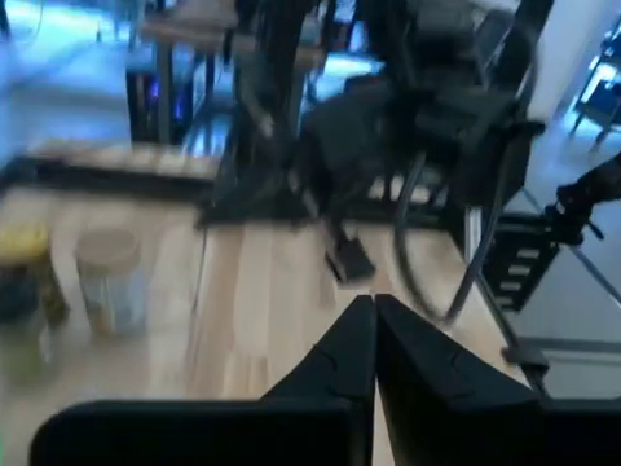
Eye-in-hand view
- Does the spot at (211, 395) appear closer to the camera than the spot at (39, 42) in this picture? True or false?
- true
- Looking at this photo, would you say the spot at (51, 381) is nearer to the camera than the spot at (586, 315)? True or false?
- true
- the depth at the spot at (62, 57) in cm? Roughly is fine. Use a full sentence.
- Measured from the camera, the spot at (62, 57) is 360 cm away.
